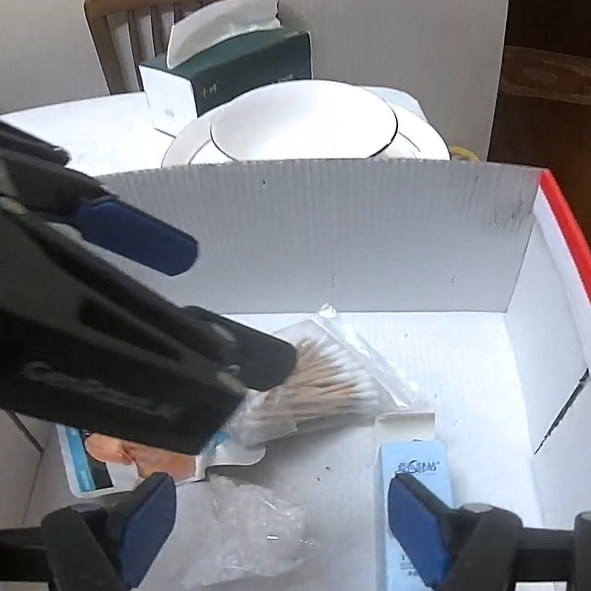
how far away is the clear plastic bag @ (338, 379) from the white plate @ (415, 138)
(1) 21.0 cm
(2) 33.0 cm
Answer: 1
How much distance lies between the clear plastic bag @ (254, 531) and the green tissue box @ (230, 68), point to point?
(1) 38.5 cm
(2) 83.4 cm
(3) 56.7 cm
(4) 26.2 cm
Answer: 1
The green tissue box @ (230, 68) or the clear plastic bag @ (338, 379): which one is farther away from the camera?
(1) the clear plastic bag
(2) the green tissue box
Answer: 2
